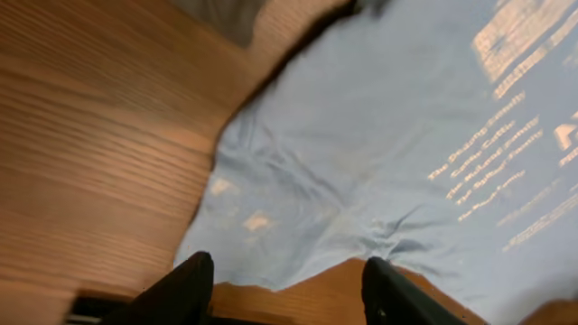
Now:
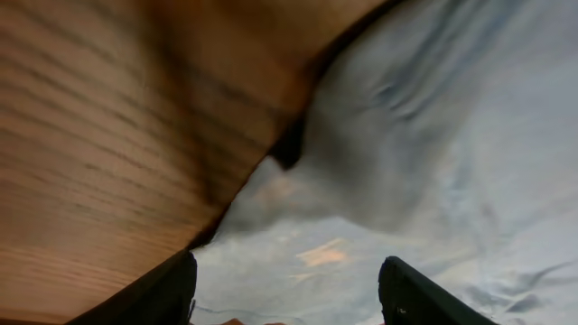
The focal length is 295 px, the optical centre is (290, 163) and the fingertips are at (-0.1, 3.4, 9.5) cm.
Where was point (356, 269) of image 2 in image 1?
[278, 230]
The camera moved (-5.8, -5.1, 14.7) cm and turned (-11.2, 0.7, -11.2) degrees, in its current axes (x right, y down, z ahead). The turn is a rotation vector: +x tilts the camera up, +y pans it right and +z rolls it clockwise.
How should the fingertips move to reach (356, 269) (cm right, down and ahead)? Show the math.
In image 1: (278, 230)
Lens distortion: small
Corrected for the turn = (278, 230) rotated by (11.2, -0.7, 11.2) degrees = (268, 168)
Disparity in y = 168 - 269 = -101 px
Pixels from centre = 168 - 163 = 5 px
Depth = (focal length * move down - pixels from centre * move ahead) / disparity = (295 * (-5.1) - 5 * 14.7) / (-101) = (-1504.5 - 73.5) / (-101) = -1578 / (-101) = 15.6 cm
Right of the camera = (x - centre x) * depth / focal length = (356 - 290) * 15.6 / 295 = 3.5 cm
Down from the camera = (y - centre y) * depth / focal length = (269 - 163) * 15.6 / 295 = 5.6 cm
Offset = (right, down, depth) - fingertips = (3.5, 5.6, 15.6) - (-0.1, 3.4, 9.5) = (3.6, 2.2, 6.1) cm
Between the fingers? no
